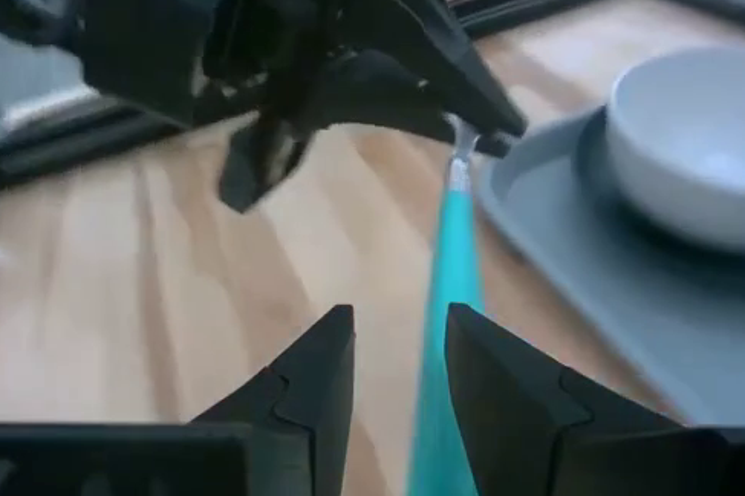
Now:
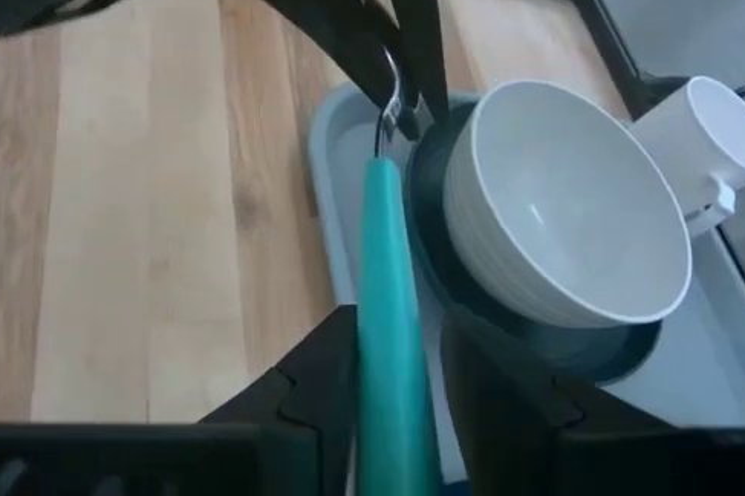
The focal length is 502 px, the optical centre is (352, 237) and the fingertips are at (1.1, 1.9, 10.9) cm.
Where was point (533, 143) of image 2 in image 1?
[681, 105]
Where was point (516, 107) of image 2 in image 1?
[647, 86]
